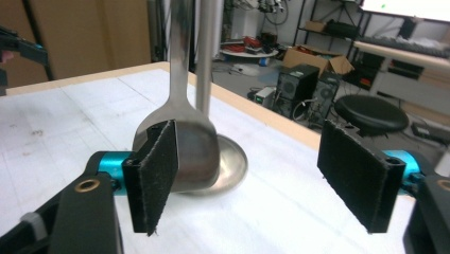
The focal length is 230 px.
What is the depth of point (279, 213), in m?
0.285
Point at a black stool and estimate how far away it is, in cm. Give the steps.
Pixel: (367, 112)
Edges: (339, 115), (405, 115)
Span in the image = 405 − 339 = 66 px
True span ≈ 28.0 cm
Depth = focal length × true span / span in the image = 230 × 28.0 / 66 = 97.6 cm
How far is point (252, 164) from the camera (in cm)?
35.8
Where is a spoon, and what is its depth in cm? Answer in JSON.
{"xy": [186, 139], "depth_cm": 22.0}
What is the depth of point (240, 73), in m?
2.742
